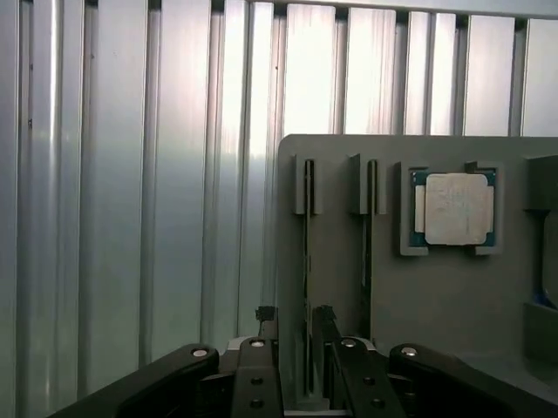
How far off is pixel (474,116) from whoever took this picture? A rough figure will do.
That's 22 cm.
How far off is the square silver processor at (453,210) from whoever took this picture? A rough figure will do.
That's 20 cm.
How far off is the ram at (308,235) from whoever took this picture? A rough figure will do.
That's 21 cm.
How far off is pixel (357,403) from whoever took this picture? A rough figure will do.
That's 7 cm.
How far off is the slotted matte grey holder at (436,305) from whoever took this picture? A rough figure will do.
That's 22 cm.
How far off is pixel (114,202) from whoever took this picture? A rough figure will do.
That's 22 cm.
